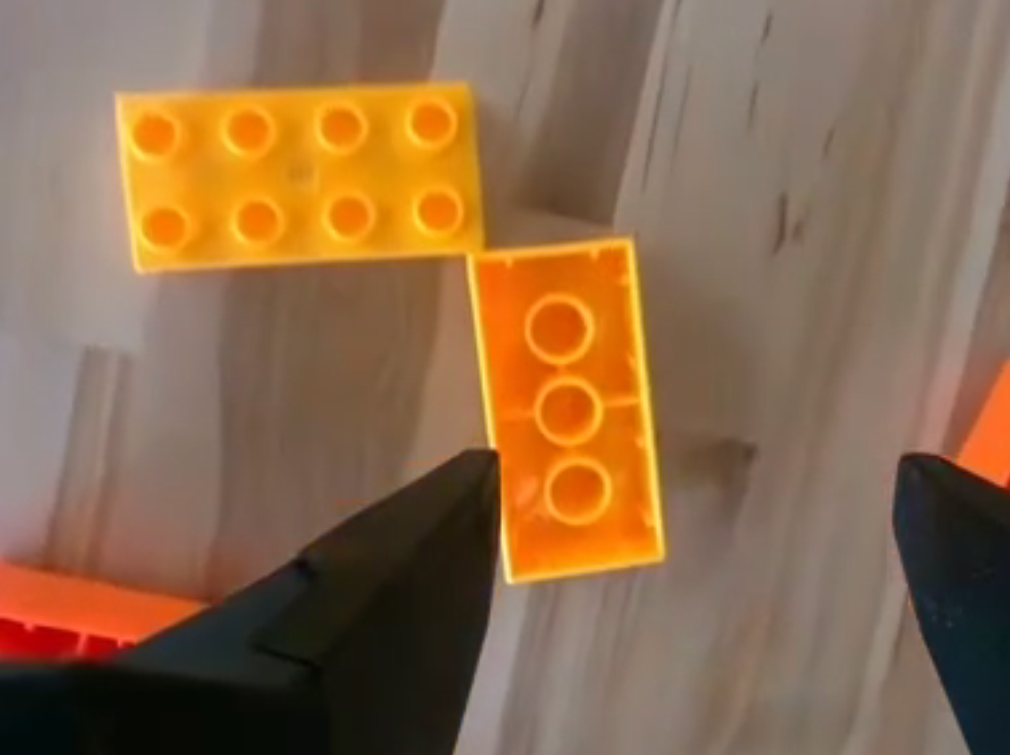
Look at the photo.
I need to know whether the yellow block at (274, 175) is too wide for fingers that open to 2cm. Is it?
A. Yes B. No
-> A.
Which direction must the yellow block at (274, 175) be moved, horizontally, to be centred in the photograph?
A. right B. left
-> A.
